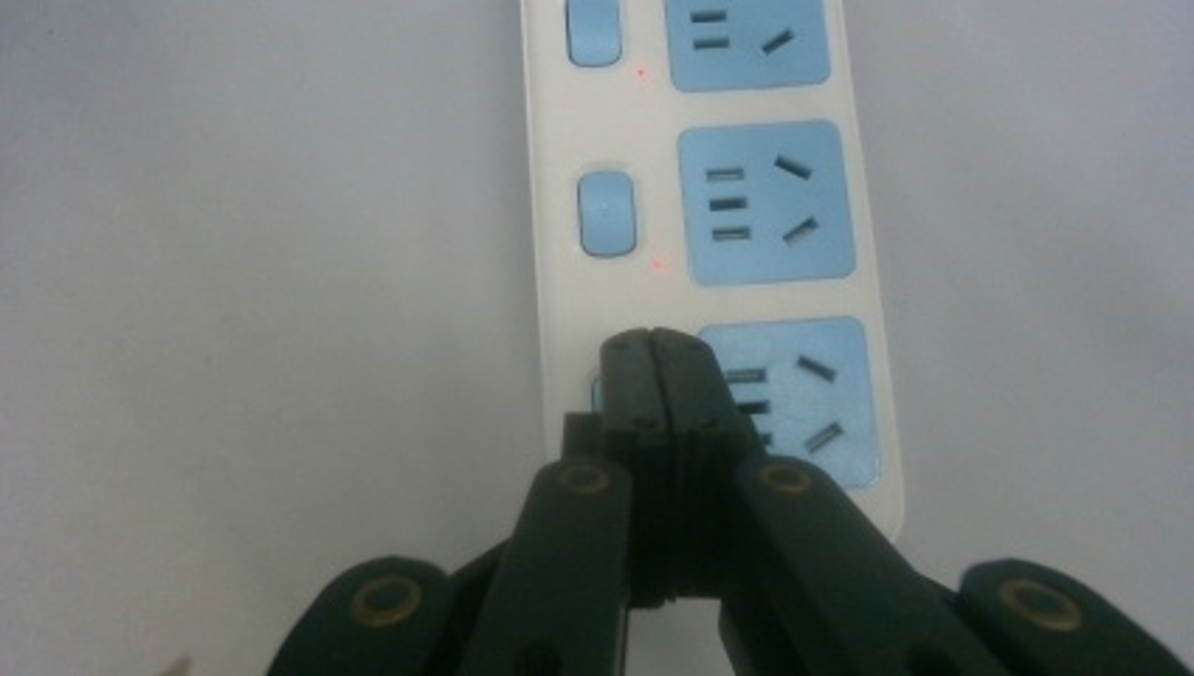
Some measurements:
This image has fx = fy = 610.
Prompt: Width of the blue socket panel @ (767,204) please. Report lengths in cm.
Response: Roughly 3.4 centimetres

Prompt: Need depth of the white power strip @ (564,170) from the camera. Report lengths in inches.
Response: Roughly 5.2 inches

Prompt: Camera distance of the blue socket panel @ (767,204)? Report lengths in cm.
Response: Roughly 12.9 centimetres

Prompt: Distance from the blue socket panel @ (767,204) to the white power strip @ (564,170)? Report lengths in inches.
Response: Roughly 1.7 inches

